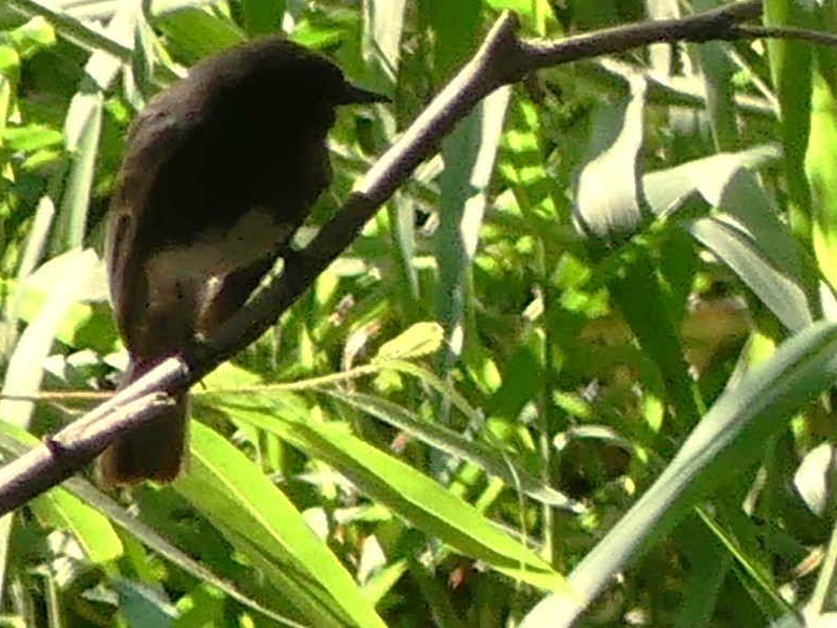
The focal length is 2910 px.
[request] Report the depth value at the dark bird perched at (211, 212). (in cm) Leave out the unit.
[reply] 90.3
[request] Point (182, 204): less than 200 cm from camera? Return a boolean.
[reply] True
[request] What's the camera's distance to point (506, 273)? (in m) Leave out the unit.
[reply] 0.900
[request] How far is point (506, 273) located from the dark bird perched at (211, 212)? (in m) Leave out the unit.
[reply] 0.094
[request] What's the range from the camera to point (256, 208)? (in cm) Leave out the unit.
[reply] 88.7
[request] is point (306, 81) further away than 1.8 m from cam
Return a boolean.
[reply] False
